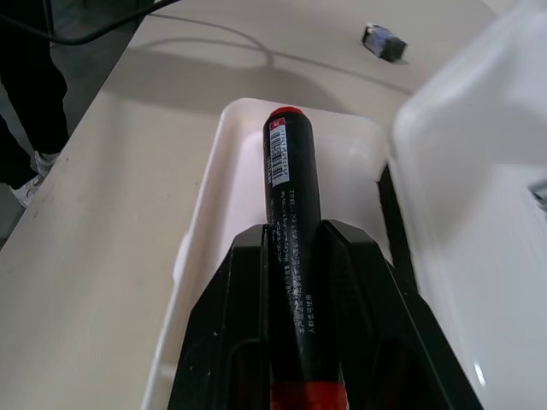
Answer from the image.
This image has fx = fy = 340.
Input: I want to know how far the red marker at (291, 231) is from the camera. In cm, please.
Output: 9.2 centimetres
Input: From where the camera is, is the surface at (351, 395) the more distant one compared to the surface at (191, 31)? Answer yes or no.
Output: no
Input: Which would the camera see as farther away: the surface at (391, 36) or the surface at (156, 102)?
Output: the surface at (391, 36)
